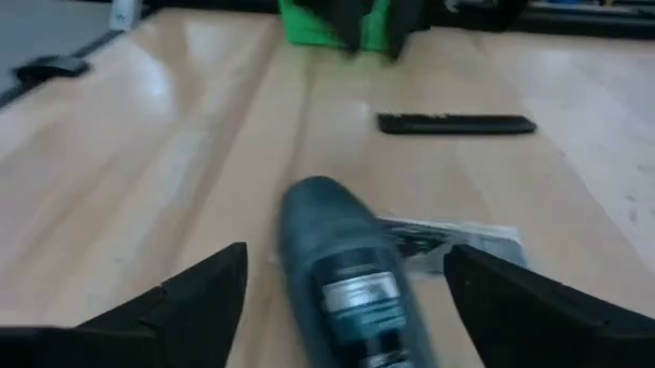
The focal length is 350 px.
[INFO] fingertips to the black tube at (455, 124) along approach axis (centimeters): 17.7
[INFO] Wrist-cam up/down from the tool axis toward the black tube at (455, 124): up
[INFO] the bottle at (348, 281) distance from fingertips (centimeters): 0.8
